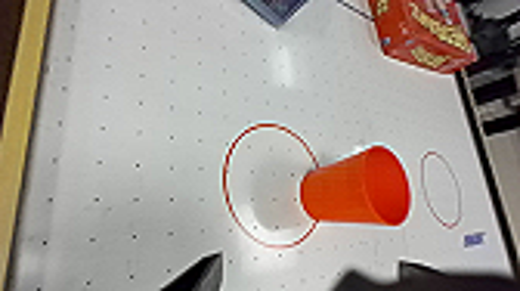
The orange cup and the red-rimmed bowl: distance? I need it in cm. Return JSON.
Answer:
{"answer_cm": 9}
Hey, which is nearer the camera, the red-rimmed bowl or the orange cup? Return JSON.
Answer:
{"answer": "orange cup"}
width of the orange cup? I need it in cm. Return JSON.
Answer:
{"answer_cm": 6}
What would the orange cup measure tip to tip? I need it in cm. Return JSON.
Answer:
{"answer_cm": 10}
